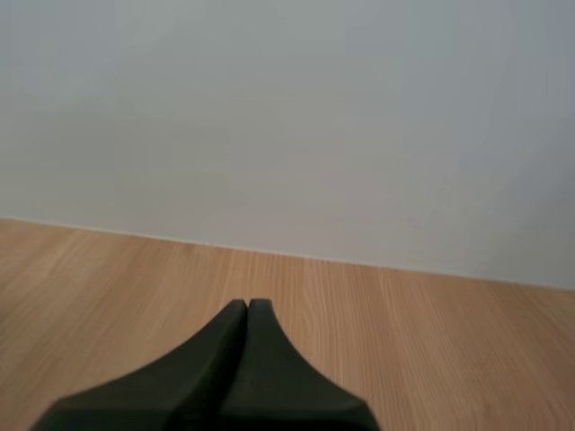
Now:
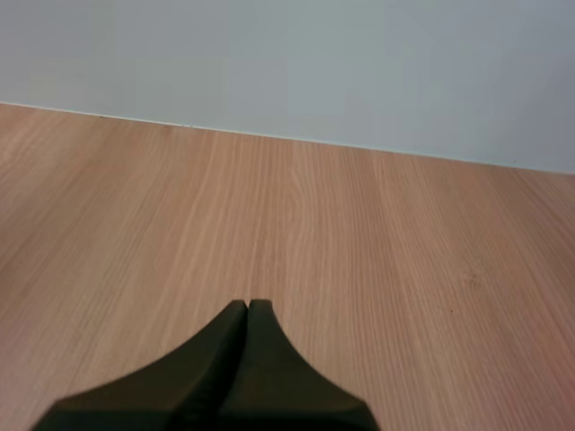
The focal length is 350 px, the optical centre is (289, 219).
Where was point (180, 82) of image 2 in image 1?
[204, 207]
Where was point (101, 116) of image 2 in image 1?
[132, 234]
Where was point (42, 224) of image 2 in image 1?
[71, 342]
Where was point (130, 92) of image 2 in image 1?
[160, 215]
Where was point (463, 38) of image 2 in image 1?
[450, 174]
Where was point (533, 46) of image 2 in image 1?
[511, 180]
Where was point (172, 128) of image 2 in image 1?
[193, 246]
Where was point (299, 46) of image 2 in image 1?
[309, 180]
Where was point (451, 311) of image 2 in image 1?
out of view
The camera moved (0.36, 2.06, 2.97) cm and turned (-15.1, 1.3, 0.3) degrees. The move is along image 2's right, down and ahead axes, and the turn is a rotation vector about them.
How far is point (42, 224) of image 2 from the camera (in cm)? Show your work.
Same point in image 1: (71, 342)
Lens distortion: small
With the camera's turn undone = (71, 342) rotated by (15.1, -1.3, -0.3) degrees = (73, 247)
Disparity in x = 73 - 42 = 31 px
Pixels from centre = 73 - 289 = -216 px
Depth = (focal length × move right - pixels from centre × move ahead) / disparity = (350 × 0.36 - (-216) × 2.97) / 31 = (126 - (-641.52)) / 31 = 767.52 / 31 = 24.8 cm
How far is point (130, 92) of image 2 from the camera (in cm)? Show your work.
Same point in image 1: (160, 215)
Lens distortion: small
With the camera's turn undone = (160, 215) rotated by (15.1, -1.3, -0.3) degrees = (145, 121)
Disparity in y = 121 - 92 = 29 px
Pixels from centre = 121 - 219 = -98 px
Depth = (focal length × move down - pixels from centre × move ahead) / disparity = (350 × 2.06 - (-98) × 2.97) / 29 = (721 - (-291.06)) / 29 = 1012.06 / 29 = 34.9 cm
